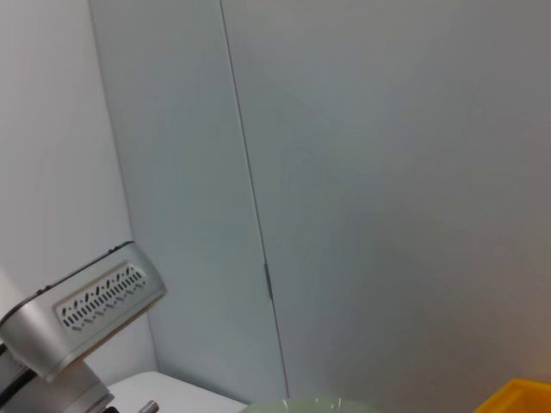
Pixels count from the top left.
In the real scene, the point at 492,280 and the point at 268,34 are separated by 0.34 metres, point to point.
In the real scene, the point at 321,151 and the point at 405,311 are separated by 0.18 metres, point to point.
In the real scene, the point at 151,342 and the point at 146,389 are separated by 0.12 metres, point to point.
